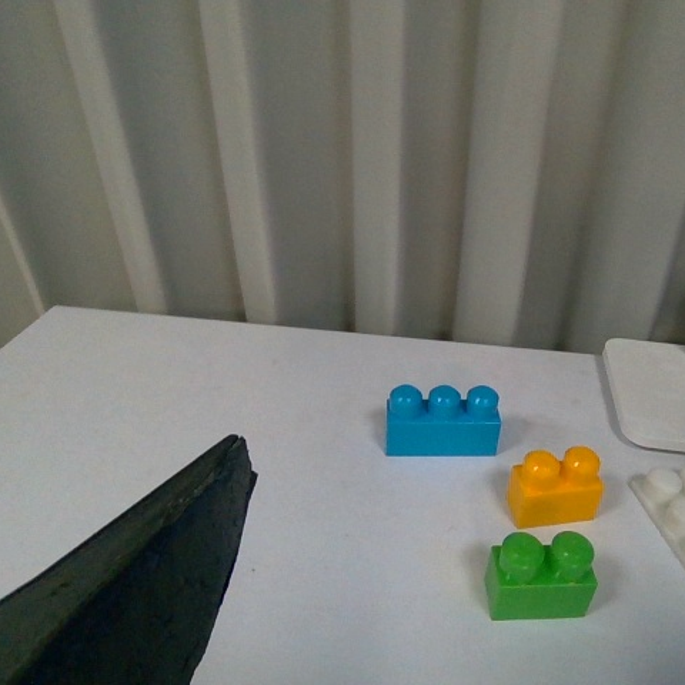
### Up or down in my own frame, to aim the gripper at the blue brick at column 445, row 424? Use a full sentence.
For pointing at the blue brick at column 445, row 424, the required vertical shift in the gripper frame is down.

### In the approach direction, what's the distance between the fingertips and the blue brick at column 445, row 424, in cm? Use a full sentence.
The fingertips would draw even with the blue brick at column 445, row 424 after a forward move of 30.6 centimetres.

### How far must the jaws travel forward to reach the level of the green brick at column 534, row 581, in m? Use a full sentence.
Looking down the gripper's axis, the fingertips are behind the green brick at column 534, row 581 by 0.158 metres.

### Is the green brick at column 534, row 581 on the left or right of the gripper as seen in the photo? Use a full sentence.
The lateral correction needed for the green brick at column 534, row 581 is to the right.

